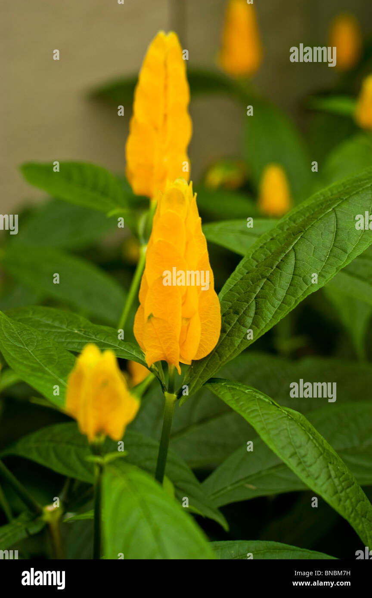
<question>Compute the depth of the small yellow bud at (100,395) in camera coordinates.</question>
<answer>~0.404 meters</answer>
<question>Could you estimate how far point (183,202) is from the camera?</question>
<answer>~0.437 meters</answer>
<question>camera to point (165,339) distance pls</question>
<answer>~0.459 meters</answer>
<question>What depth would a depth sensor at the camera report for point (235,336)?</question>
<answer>~0.480 meters</answer>
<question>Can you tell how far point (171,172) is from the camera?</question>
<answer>~0.597 meters</answer>
